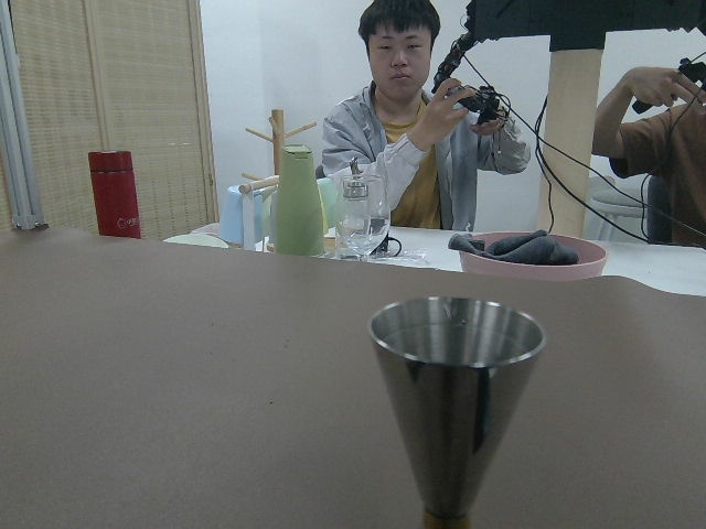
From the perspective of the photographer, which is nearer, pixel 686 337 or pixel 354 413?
pixel 354 413

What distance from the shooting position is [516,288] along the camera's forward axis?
1.720ft

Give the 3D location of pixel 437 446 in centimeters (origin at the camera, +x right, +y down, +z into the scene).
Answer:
(2.2, 4.8, 13.6)

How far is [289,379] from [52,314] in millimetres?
262

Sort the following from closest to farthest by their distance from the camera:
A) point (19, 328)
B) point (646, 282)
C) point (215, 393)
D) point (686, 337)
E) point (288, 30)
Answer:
1. point (215, 393)
2. point (686, 337)
3. point (19, 328)
4. point (646, 282)
5. point (288, 30)

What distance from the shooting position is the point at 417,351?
16.1 cm

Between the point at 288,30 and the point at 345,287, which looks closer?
the point at 345,287

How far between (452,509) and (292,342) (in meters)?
0.27

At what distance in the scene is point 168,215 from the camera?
1.84 meters

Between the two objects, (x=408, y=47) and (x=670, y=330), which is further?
(x=408, y=47)

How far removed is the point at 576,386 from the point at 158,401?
0.27 m

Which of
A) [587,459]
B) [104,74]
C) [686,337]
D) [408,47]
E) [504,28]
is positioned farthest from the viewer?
[104,74]

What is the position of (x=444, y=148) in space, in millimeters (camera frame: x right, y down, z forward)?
(225, -296, 1275)

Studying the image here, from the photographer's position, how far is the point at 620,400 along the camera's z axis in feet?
1.04

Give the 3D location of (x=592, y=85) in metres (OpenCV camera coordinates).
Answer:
(0.474, -0.361, 1.014)

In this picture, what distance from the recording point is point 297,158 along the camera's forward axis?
68.5cm

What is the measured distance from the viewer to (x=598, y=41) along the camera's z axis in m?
0.98

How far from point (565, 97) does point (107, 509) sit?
3.484 ft

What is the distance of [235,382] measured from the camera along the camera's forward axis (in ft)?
1.13

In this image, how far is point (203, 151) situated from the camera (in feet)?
6.43

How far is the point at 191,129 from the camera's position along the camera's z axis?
74.57 inches

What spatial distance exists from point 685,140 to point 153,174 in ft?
5.30

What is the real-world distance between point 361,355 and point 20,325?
0.30 metres
